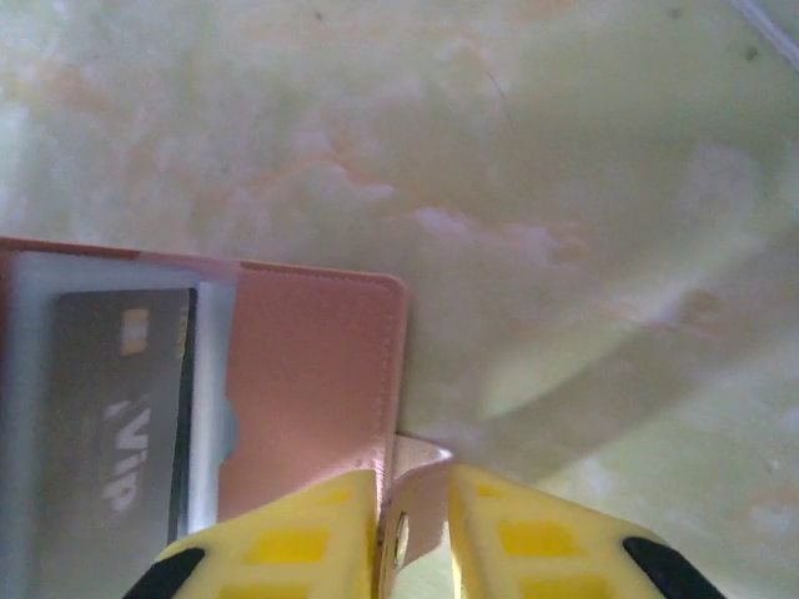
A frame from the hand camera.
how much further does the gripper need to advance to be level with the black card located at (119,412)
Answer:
Counting only the direction the gripper points, the black card located at (119,412) is ahead of the jaw tips by 3 cm.
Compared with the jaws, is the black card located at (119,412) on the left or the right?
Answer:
Measured against the claw, the black card located at (119,412) lies left.
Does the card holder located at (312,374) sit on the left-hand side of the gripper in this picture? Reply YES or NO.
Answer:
YES
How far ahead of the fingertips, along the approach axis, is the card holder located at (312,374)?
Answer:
Along the tool axis, the card holder located at (312,374) sits beyond the tool tip by 4 cm.
